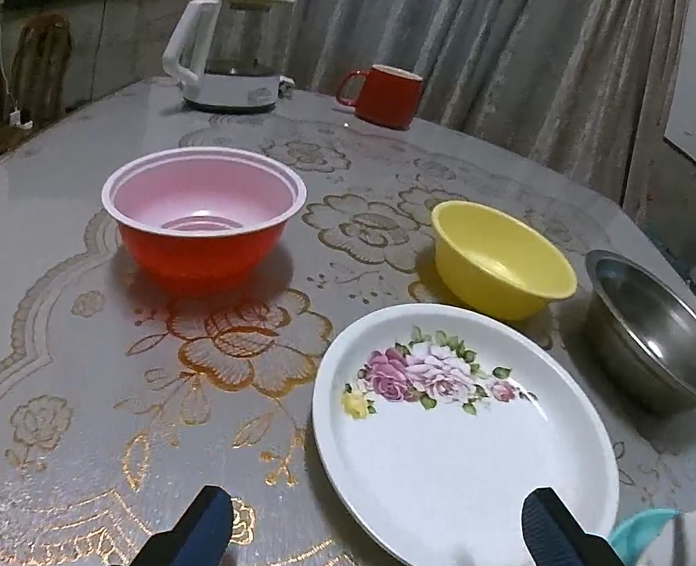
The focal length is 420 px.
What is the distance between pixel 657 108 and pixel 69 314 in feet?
6.486

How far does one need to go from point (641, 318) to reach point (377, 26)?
5.230 feet

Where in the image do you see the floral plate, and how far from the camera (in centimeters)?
(465,457), 17.6 centimeters

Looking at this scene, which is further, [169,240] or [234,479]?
[169,240]

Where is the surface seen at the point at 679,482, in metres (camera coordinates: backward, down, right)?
(-0.196, 0.124, 0.229)

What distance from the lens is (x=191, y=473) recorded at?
144 millimetres

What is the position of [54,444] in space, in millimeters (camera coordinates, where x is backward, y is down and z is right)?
(-135, 59, -126)

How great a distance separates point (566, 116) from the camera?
154.5 cm

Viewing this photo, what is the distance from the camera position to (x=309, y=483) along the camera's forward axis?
153mm

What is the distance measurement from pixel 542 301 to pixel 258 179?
0.199 metres

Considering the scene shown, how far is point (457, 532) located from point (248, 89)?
0.528 meters

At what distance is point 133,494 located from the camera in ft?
0.427

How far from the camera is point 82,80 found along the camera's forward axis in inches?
63.28

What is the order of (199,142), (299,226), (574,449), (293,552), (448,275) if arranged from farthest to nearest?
(199,142) → (299,226) → (448,275) → (574,449) → (293,552)

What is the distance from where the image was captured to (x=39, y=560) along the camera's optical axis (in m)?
0.096

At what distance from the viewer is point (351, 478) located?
13.3 centimetres

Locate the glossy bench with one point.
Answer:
(60, 389)

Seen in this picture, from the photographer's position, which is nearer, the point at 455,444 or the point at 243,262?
the point at 455,444

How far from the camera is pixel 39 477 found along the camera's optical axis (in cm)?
12.2
